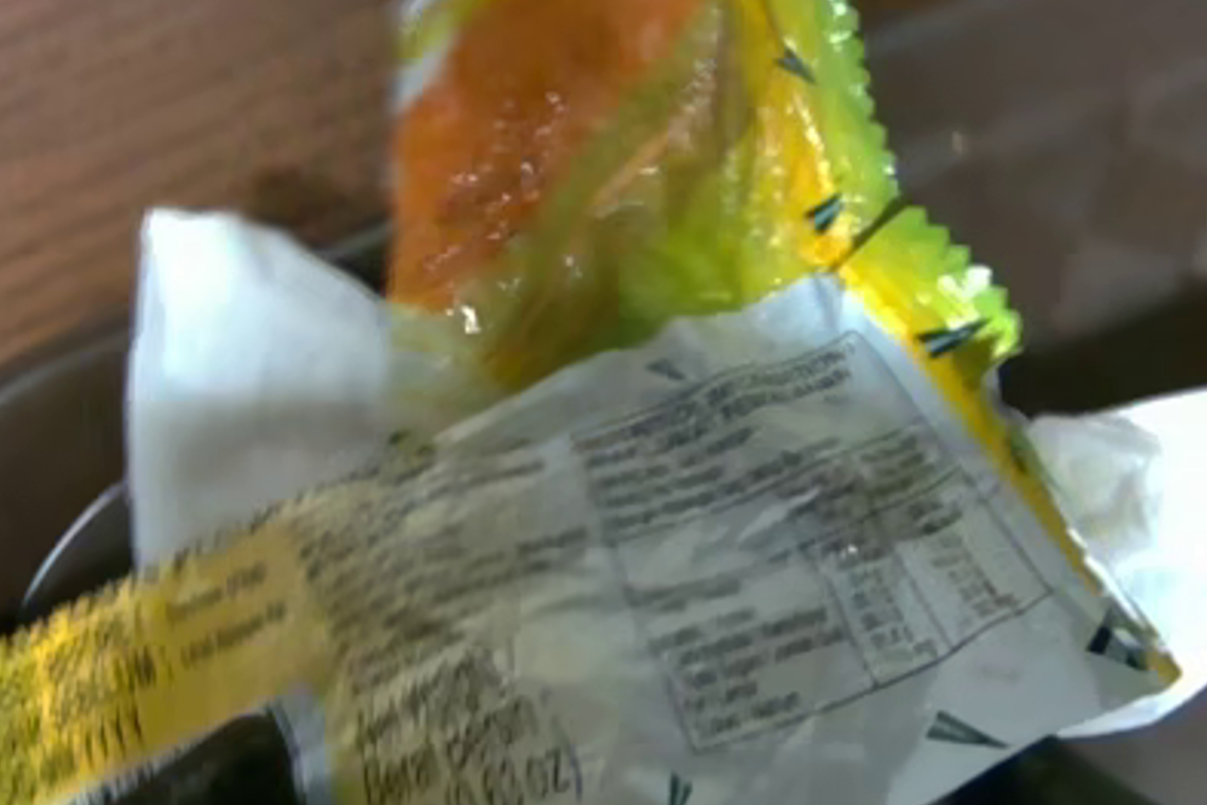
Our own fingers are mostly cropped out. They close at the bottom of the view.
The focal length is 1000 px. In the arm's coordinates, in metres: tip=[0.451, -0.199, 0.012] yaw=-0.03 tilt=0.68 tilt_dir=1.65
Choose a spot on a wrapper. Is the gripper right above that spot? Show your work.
Wrapper: at (650, 567)
Where the gripper would land: (616, 765)
Gap right in the picture ≈ 0.003 m
Gap up in the picture ≈ 0.019 m
Picture right, in the arm's axes = (cos(yaw), sin(yaw)) = (cos(-0.03), sin(-0.03)) = (1.000, -0.030)
Picture up, in the arm's axes = (-sin(yaw), cos(yaw)) = (0.030, 1.000)
Move = gap right × picture right + gap up × picture up = 0.003 × (1.000, -0.030) + 0.019 × (0.030, 1.000) = (0.004, 0.019) m
Goal = tip + move = (0.451, -0.199) + (0.004, 0.019) = (0.455, -0.180) m
Distance to move = √(0.004² + 0.019²) = 0.019 m
Lined up (within 0.02 m)? 0.019 < 0.02, so yes
